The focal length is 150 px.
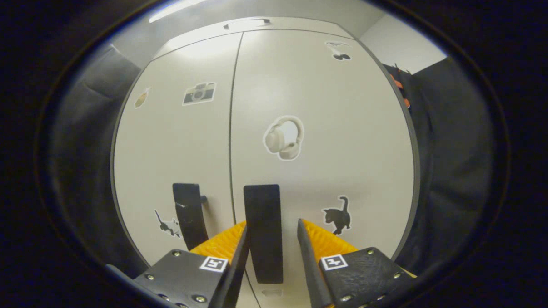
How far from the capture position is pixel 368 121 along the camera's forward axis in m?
0.164

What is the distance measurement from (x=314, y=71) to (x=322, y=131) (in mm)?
108

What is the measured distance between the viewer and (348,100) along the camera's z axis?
0.169 metres

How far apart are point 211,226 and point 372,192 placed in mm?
212

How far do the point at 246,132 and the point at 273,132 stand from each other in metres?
0.031

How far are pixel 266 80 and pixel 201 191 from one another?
18.2cm

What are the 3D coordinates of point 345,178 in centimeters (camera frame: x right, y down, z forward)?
(8.3, 3.2, 15.4)

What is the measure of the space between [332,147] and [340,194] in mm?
63

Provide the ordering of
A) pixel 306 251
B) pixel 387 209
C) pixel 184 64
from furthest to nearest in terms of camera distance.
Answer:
pixel 184 64 > pixel 387 209 > pixel 306 251

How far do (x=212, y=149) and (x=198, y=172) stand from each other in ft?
0.122

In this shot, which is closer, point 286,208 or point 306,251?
point 306,251

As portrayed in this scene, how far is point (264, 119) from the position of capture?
6.52 inches

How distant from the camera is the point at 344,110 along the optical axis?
0.547 ft

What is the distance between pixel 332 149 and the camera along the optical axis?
15.9 centimetres

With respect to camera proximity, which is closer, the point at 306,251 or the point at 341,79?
the point at 306,251

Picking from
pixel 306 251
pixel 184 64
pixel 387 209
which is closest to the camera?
pixel 306 251

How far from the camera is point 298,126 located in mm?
164

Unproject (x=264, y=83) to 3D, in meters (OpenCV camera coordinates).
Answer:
(-0.012, -0.107, 0.174)

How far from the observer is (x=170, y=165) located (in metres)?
0.161

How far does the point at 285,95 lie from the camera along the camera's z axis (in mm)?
170

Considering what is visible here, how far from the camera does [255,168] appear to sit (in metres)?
0.157

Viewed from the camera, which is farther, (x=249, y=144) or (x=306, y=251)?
(x=249, y=144)

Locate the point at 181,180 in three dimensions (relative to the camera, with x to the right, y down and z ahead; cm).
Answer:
(-12.0, 3.7, 15.8)
